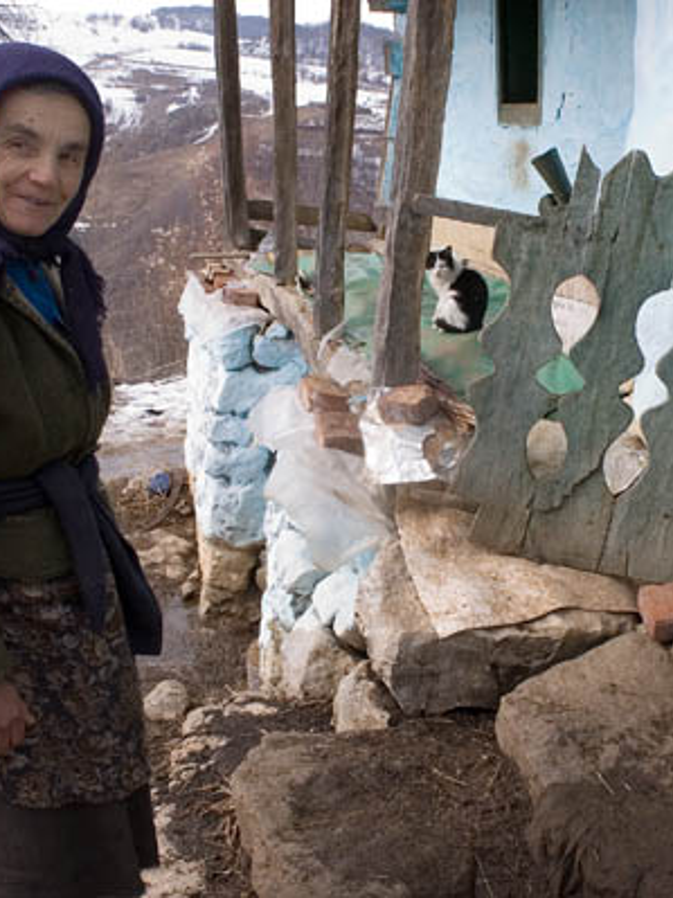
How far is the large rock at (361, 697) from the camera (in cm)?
300.2
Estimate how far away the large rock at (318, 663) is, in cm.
347.3
